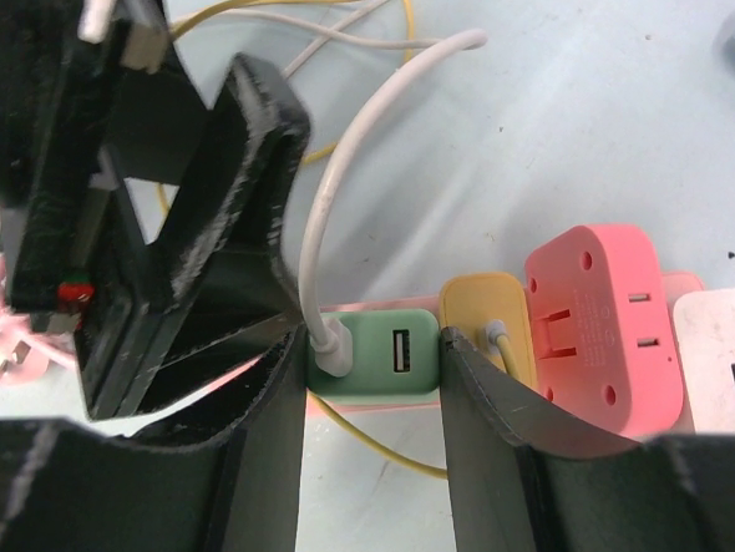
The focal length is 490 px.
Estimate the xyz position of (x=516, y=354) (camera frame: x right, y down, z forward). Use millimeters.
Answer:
(46, 24, 149)

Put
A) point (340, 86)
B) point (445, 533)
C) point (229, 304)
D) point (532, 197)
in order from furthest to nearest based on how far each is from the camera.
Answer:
1. point (340, 86)
2. point (532, 197)
3. point (445, 533)
4. point (229, 304)

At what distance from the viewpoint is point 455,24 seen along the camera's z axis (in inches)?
9.87

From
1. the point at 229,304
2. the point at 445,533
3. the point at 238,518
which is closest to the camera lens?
the point at 238,518

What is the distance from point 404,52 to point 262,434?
8.73 inches

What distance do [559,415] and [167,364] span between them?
0.336 feet

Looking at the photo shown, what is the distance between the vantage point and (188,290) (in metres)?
0.107

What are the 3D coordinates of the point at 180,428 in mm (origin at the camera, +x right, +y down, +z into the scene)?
(-30, 24, 76)

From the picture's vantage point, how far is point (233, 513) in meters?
0.069

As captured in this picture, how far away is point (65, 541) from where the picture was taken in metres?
0.039

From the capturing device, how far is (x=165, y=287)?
0.110m

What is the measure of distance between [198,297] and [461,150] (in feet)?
0.505

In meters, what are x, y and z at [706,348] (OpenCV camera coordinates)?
(0.094, 0.020, 0.131)

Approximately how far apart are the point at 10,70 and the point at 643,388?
168 mm

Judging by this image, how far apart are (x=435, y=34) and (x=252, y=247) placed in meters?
0.188

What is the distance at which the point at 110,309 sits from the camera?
0.390ft

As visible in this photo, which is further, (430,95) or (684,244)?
(430,95)

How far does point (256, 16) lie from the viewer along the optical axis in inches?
10.32

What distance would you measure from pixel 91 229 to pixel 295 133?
7.0 cm

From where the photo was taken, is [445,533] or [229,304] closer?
[229,304]

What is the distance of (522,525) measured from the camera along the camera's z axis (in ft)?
0.200

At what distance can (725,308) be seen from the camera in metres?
0.133

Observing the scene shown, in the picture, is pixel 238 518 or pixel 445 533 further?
pixel 445 533
